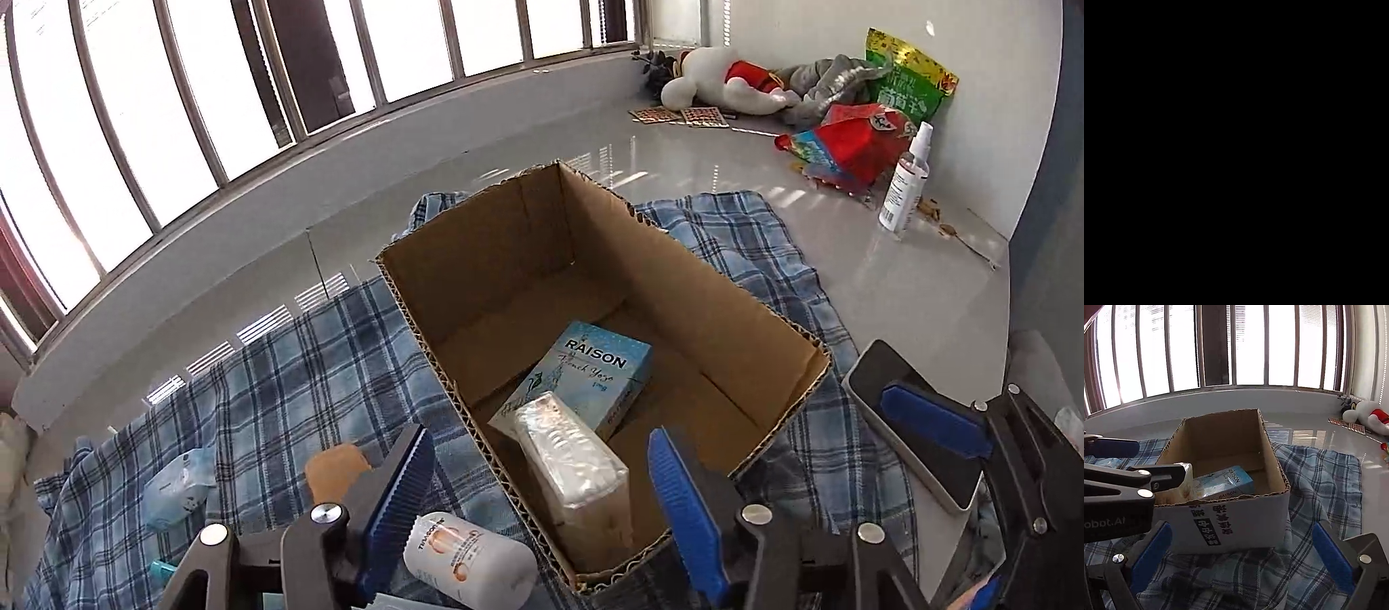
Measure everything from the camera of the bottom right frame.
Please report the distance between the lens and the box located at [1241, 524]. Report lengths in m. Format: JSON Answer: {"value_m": 0.14}
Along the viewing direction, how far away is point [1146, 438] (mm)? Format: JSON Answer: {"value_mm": 480}
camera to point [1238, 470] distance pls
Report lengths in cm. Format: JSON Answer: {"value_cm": 26}
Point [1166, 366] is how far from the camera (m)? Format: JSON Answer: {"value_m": 0.53}
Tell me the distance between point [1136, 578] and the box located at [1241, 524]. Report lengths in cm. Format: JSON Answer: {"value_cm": 10}
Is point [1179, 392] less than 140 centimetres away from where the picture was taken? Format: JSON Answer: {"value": true}
